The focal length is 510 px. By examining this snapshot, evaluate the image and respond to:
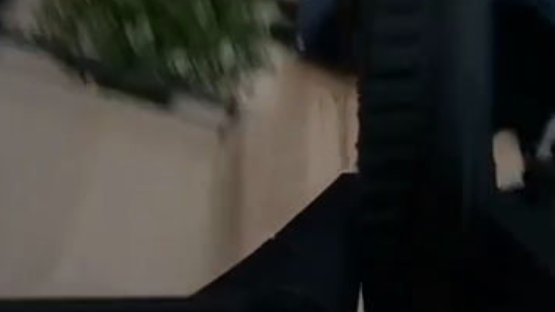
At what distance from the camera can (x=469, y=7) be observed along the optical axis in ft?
0.272

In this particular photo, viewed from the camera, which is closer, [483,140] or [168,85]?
[483,140]

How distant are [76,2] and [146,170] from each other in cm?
13.4

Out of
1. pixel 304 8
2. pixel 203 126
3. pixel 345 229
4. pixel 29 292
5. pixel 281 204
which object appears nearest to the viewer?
pixel 345 229

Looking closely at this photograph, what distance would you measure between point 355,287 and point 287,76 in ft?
1.944

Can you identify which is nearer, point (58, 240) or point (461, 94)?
point (461, 94)

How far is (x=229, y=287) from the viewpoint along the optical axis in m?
0.064

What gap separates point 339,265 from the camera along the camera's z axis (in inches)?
2.87

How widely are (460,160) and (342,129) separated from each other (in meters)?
0.587

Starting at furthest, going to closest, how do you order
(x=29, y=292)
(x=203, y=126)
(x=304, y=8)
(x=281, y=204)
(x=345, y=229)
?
(x=304, y=8) → (x=281, y=204) → (x=203, y=126) → (x=29, y=292) → (x=345, y=229)

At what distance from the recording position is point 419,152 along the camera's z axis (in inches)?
3.27

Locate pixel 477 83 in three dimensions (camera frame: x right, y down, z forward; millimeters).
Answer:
(34, -12, 81)

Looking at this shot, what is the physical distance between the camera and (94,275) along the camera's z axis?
320 millimetres

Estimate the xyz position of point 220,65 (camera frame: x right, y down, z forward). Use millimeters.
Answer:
(-43, -71, 405)

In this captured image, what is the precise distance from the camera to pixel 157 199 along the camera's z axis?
0.356m

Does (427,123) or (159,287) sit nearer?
(427,123)

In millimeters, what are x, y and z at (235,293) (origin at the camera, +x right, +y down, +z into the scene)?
(-4, 16, 62)

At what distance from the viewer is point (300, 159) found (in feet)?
2.005

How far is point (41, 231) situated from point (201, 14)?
7.07 inches

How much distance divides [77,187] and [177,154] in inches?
2.64

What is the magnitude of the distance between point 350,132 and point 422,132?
0.589m

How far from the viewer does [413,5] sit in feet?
0.279

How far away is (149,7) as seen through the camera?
37.9 centimetres
